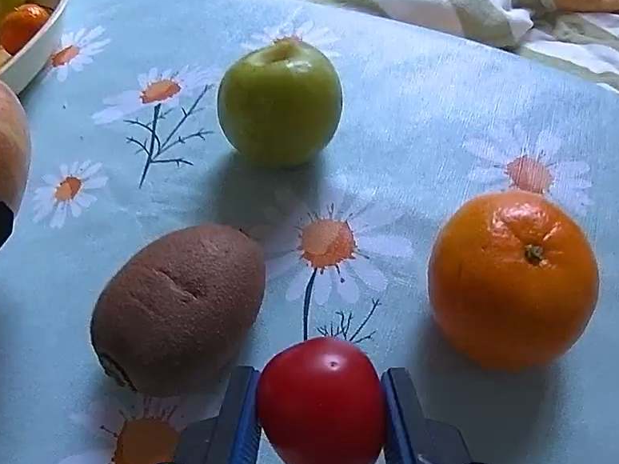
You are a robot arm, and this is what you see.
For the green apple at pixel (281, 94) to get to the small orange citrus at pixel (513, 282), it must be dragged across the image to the right.
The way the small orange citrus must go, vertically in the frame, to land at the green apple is up.
